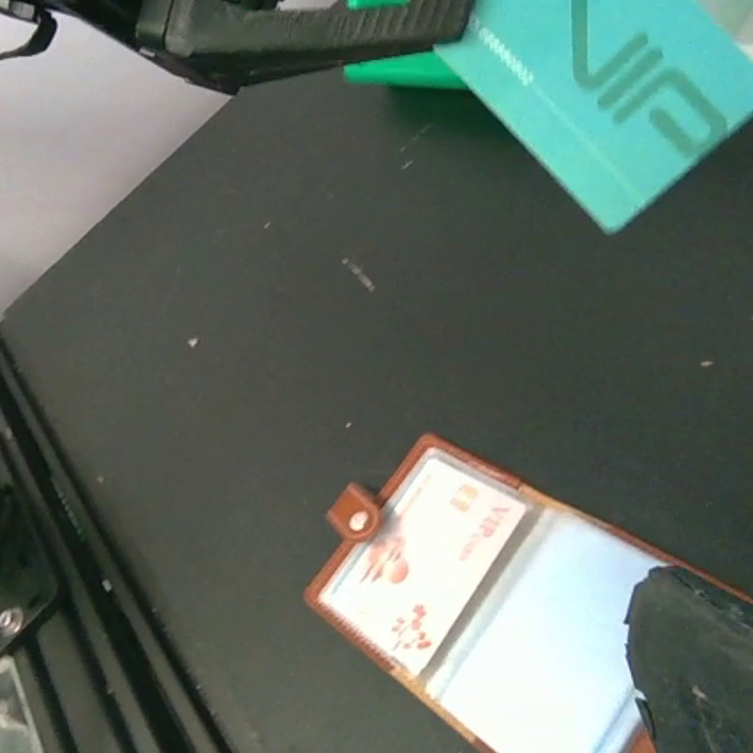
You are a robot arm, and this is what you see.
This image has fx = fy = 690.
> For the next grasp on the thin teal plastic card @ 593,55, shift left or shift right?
Hmm, right.
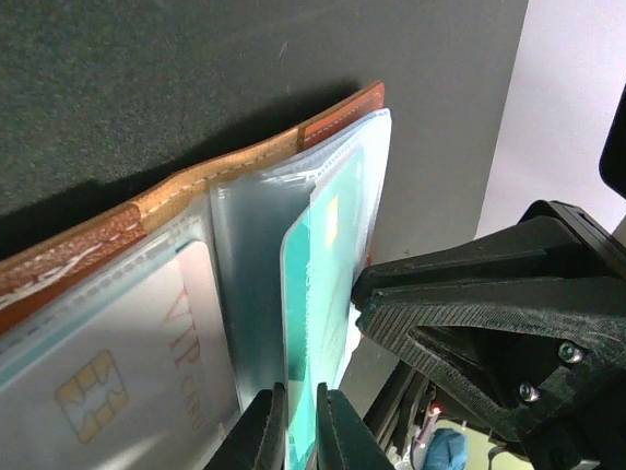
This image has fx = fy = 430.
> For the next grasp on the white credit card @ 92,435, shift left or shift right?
Hmm, left.
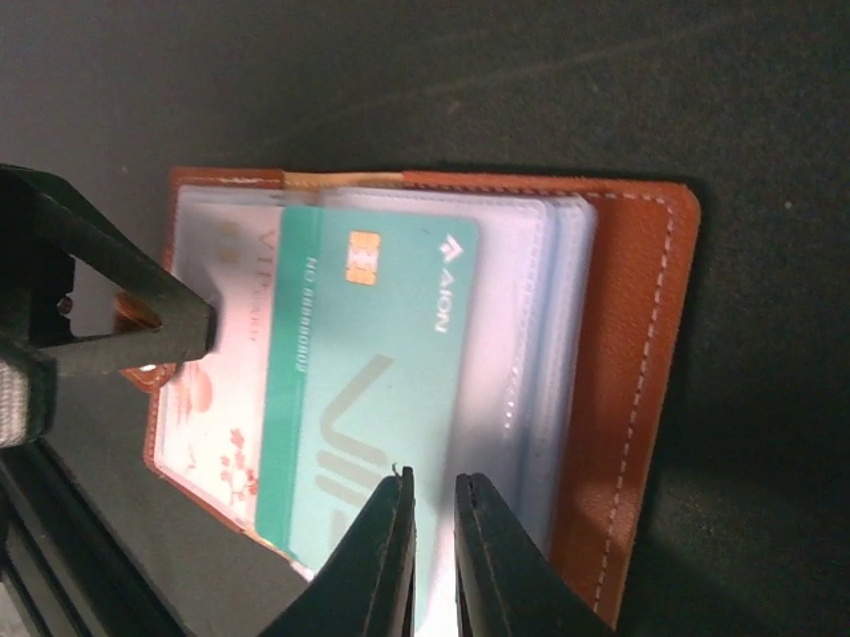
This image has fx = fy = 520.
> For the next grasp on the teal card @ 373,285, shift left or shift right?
Hmm, left.
